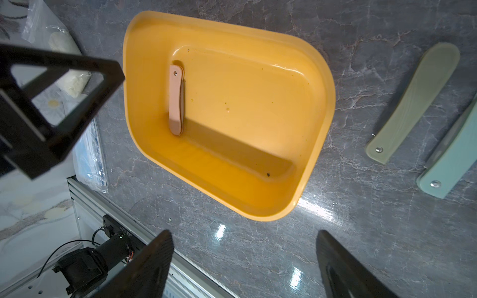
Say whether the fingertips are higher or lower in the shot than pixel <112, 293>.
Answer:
Higher
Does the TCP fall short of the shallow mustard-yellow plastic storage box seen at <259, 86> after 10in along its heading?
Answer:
Nope
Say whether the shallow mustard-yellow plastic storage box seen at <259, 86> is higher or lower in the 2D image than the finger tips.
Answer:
Higher
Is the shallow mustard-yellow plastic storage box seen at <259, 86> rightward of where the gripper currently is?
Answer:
Yep
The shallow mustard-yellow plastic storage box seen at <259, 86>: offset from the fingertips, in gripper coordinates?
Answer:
Right: 0.8in / up: 2.2in / forward: 5.9in
